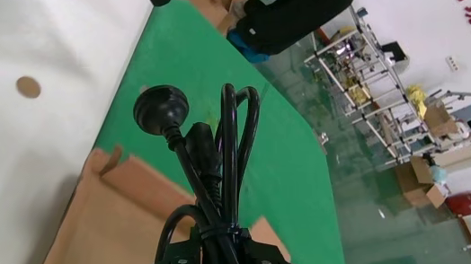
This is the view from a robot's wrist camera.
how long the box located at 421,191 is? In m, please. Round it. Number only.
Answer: 0.6
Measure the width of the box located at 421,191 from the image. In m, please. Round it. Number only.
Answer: 0.4
